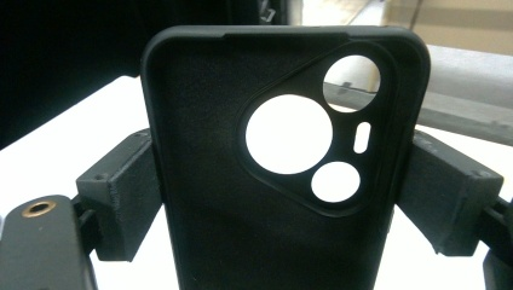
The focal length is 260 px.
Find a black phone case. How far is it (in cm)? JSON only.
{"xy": [263, 238], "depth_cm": 9.5}
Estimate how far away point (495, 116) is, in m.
1.341
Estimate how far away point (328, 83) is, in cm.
166.7
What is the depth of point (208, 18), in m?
1.380
